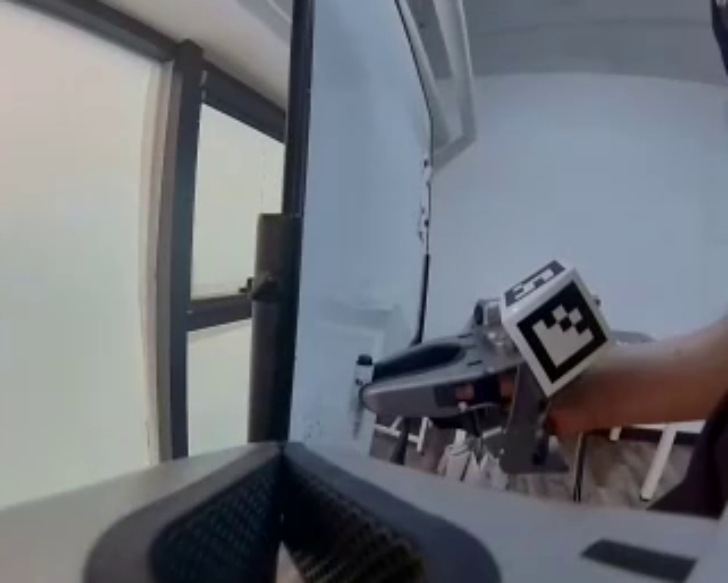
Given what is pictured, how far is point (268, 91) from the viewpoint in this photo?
1.230 metres

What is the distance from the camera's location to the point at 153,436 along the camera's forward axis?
0.947 m

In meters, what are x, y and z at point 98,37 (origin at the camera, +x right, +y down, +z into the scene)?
(-0.697, -0.730, 0.627)

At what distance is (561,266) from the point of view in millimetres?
255

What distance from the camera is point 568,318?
0.777 feet

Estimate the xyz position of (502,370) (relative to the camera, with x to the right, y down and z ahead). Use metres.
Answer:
(0.104, 0.058, 0.257)

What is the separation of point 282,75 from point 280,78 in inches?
0.79

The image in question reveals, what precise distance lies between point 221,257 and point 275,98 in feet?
2.391

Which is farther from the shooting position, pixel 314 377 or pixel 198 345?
pixel 198 345

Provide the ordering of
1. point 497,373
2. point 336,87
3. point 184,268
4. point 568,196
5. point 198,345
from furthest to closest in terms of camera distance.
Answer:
point 568,196 > point 198,345 > point 184,268 > point 336,87 > point 497,373

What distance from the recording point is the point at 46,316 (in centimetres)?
61.9

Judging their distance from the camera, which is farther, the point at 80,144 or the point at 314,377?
the point at 80,144

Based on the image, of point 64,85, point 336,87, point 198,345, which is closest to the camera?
point 336,87

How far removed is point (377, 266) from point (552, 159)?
7.367ft

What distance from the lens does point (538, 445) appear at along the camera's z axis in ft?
0.899

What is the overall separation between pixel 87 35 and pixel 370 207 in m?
0.943

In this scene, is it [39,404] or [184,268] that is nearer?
[39,404]

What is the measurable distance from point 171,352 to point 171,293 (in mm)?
186

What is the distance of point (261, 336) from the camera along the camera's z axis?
0.262 m

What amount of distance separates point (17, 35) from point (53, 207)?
0.461 metres

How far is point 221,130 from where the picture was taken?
1.083 metres

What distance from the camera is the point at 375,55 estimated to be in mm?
493

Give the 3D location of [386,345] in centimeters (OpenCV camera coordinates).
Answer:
(4.9, 11.4, 73.2)
